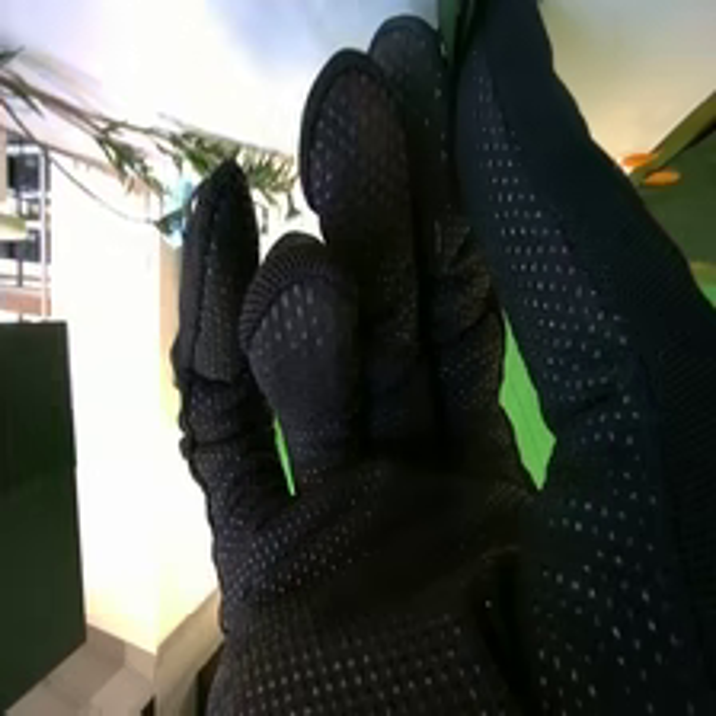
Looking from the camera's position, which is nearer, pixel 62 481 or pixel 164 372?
pixel 62 481

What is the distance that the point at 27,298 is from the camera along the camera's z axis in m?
4.127

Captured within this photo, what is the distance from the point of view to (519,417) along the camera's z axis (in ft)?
2.824

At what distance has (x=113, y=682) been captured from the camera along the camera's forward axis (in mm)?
3204

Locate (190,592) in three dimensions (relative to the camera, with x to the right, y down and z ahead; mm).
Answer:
(-1716, 1341, 3593)

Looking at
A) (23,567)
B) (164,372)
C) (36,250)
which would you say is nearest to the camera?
(23,567)

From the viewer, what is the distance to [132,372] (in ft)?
10.241

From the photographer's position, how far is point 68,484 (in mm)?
685

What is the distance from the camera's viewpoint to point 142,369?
3114mm

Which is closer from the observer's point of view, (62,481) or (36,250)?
(62,481)

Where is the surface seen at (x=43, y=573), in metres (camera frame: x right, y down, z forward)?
(-0.573, 0.222, 0.645)

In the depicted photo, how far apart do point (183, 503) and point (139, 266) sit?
51.11 inches

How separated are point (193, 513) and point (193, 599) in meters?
0.518

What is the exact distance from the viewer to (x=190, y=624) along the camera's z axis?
11.862 ft

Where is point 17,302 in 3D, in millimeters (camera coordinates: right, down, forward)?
(-3984, -345, 4150)

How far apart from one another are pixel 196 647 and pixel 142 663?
577mm

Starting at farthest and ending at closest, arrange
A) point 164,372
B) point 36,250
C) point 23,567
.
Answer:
point 36,250 > point 164,372 > point 23,567

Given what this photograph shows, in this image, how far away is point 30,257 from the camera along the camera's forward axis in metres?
4.139

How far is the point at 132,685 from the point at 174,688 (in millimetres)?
381

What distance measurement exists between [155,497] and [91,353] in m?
0.910

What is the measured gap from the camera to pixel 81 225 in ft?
10.277

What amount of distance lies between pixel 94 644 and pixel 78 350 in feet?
5.032
